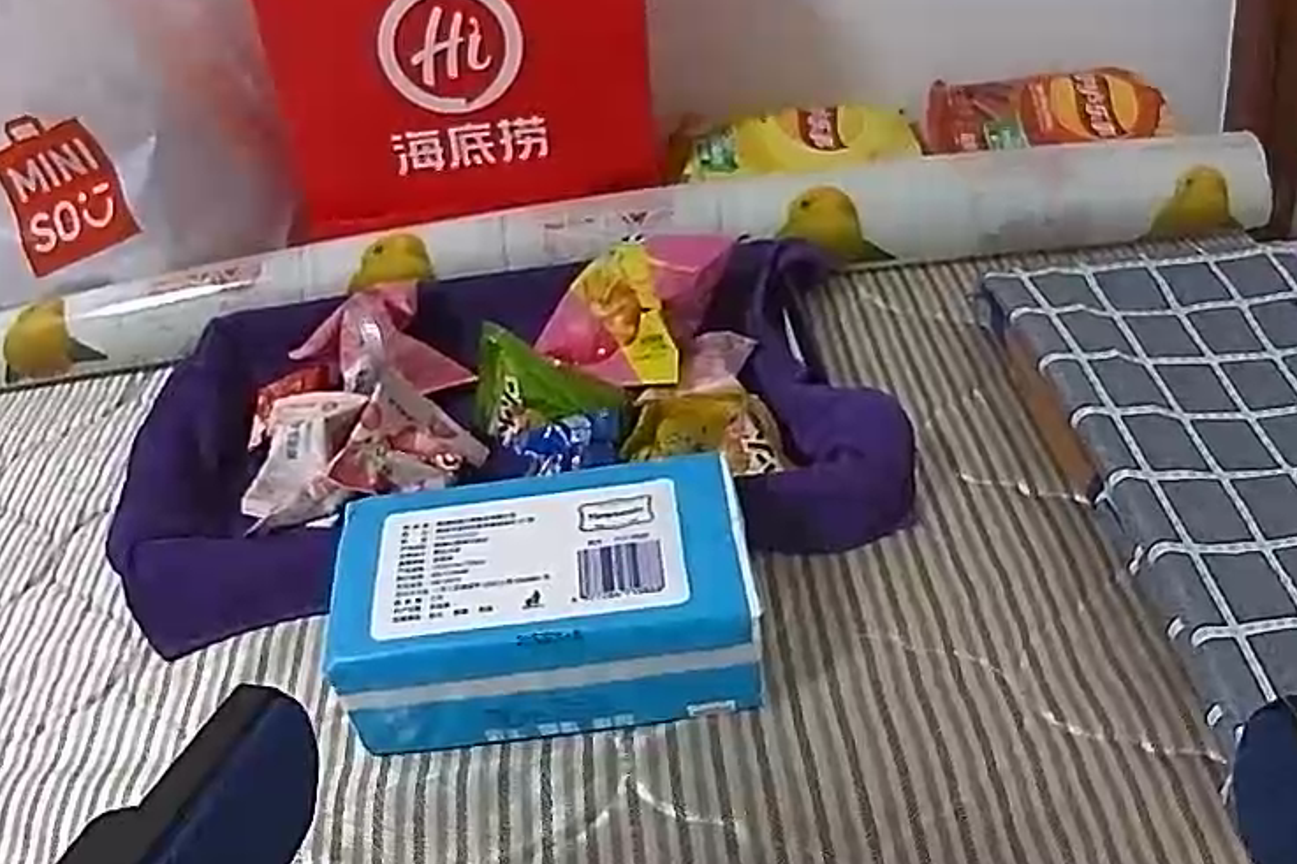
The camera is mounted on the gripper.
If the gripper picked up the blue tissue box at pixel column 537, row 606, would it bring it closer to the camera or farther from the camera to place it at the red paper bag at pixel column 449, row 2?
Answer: farther
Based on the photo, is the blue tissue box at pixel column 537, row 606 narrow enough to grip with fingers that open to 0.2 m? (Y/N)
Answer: Y
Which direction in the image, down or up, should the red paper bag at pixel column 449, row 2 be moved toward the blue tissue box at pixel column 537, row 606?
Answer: down
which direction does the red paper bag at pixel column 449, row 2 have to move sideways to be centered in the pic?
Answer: right
